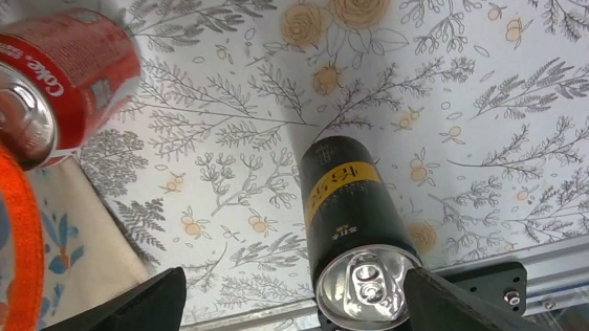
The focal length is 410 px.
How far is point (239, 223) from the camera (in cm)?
35.4
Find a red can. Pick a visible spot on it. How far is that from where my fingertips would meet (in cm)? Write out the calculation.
Where the fingertips would meet: pixel (295, 272), depth ≈ 14.9 cm
Red can: pixel (43, 81), depth ≈ 18.0 cm
Forward = object depth - fingertip depth = 18.0 - 14.9 = 3.1 cm
Right of the fingertips ≈ -11.2 cm
Down from the fingertips ≈ -8.1 cm
Distance = √(forward² + right² + down²) = √(3.1² + (-11.2)² + (-8.1)²) = 14.2 cm
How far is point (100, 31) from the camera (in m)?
0.24
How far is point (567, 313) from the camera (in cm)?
42.2
